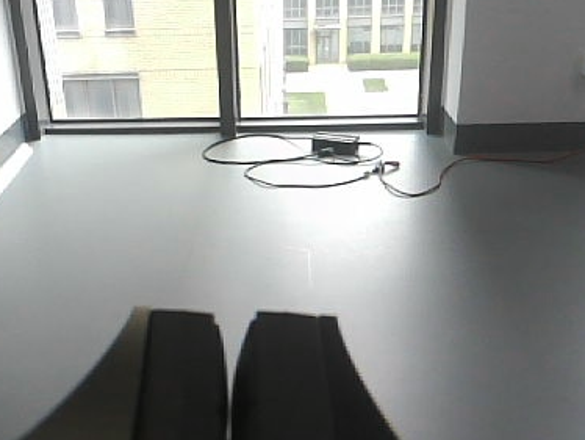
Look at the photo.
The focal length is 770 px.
Query: How far off is the spot at pixel [346, 205] from whoever took this picture? I need it in centimetres. Leave out the unit.
Result: 246
Query: Of the spot at pixel [235, 395] and the spot at pixel [77, 334], which is a longer way from the camera?
Result: spot at pixel [77, 334]
Query: How far from the camera would you say the spot at pixel [66, 223] is? I need it in centimetres. Leave out the unit.
Result: 234
Query: From where this photo was taken, how far away is the spot at pixel [541, 339]? I need it in centimetres. Leave out the unit.
Result: 182
Query: I'm wondering how far the spot at pixel [66, 223] is from the spot at pixel [510, 151]. I need it in centimetres. Leave out the unit.
Result: 159
